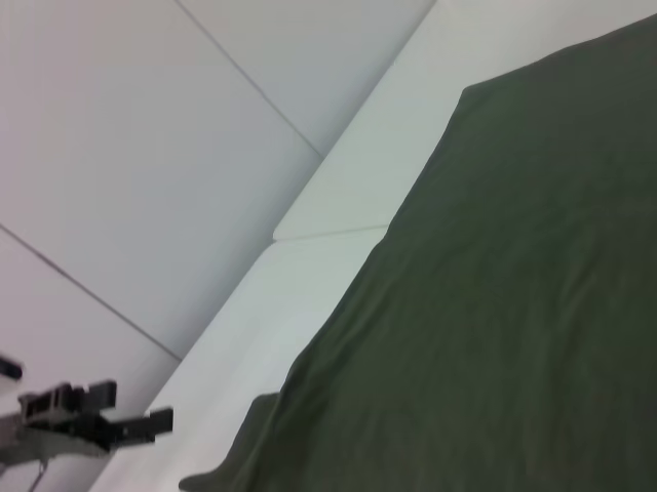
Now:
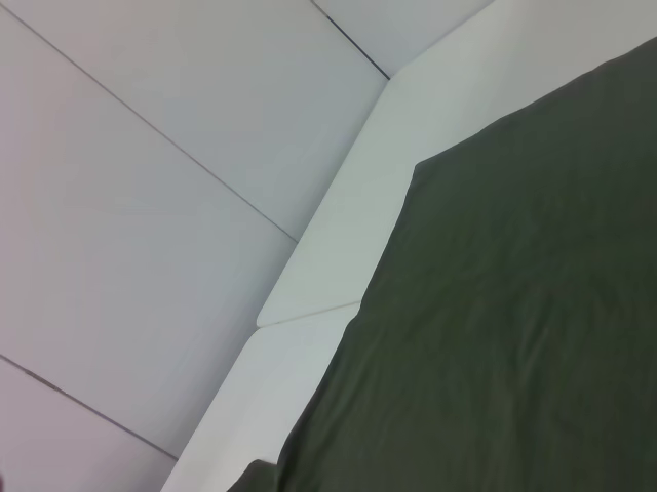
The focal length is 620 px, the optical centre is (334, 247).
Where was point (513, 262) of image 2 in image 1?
[567, 202]
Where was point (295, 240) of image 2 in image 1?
[321, 156]
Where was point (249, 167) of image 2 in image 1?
[284, 72]
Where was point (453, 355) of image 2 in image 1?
[487, 291]
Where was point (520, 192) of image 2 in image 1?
[583, 127]
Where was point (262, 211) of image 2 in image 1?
[291, 121]
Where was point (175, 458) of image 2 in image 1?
[178, 359]
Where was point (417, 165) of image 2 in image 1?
[466, 89]
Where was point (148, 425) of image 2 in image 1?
[154, 323]
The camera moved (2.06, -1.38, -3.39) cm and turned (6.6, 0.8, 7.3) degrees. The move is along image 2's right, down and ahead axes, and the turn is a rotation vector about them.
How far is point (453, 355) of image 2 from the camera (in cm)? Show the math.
Match in image 1: (487, 291)
Lens distortion: small
Corrected for the turn = (487, 291) rotated by (-6.6, -0.8, -7.3) degrees = (489, 344)
Disparity in x = 489 - 453 = 36 px
Pixels from centre = 489 - 334 = 155 px
Depth = (focal length * move right - pixels from centre * move ahead) / disparity = (620 * 2.06 - 155 * (-3.39)) / 36 = (1277.2 - (-525.45)) / 36 = 1802.65 / 36 = 50.1 cm
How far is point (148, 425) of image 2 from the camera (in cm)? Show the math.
Match in image 1: (154, 323)
Lens distortion: small
Corrected for the turn = (154, 323) rotated by (-6.6, -0.8, -7.3) degrees = (156, 421)
Disparity in x = 156 - 148 = 8 px, too small to triangulate
Estimated depth ~ 86.2 cm
